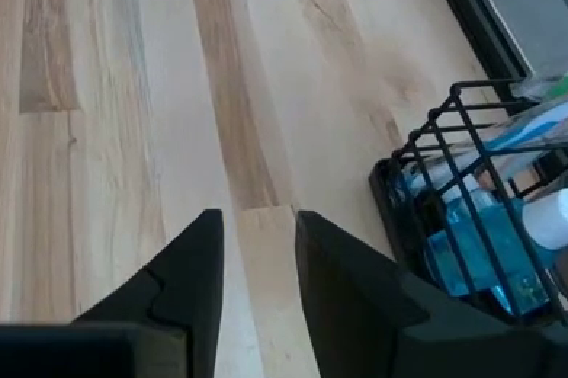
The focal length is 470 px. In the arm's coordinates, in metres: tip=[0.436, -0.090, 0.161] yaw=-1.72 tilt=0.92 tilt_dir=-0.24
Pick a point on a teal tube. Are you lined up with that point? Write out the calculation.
Teal tube: at (472, 239)
Where the gripper would land, going straight down: (199, 349)
Error right in the picture ≈ 0.132 m
Error up in the picture ≈ 0.044 m
Picture right, in the arm's axes = (cos(yaw), sin(yaw)) = (cos(-1.72), sin(-1.72)) = (-0.149, -0.989)
Picture up, in the arm's axes = (-sin(yaw), cos(yaw)) = (0.989, -0.149)
Move = error right × picture right + error up × picture up = 0.132 × (-0.149, -0.989) + 0.044 × (0.989, -0.149) = (0.024, -0.137) m
New position = tip + move = (0.436, -0.090) + (0.024, -0.137) = (0.460, -0.227) m
Length of the move = √(0.024² + (-0.137)²) = 0.139 m
Lined up (within 0.02 m)? 0.139 ≥ 0.02, so no
